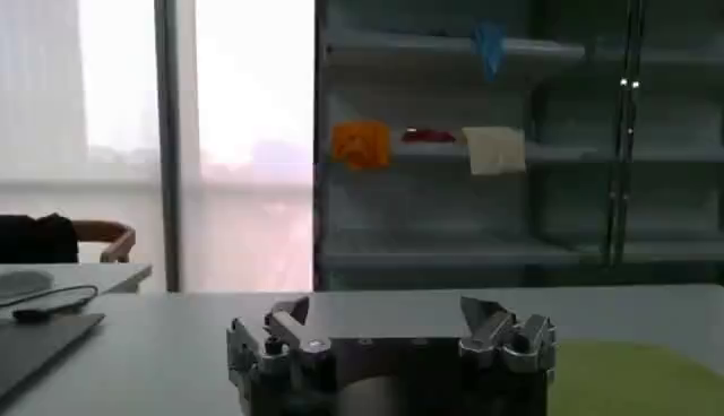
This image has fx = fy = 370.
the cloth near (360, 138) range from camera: 1.160 m
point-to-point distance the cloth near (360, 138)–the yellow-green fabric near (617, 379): 0.913 m
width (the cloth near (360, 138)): 0.178 m
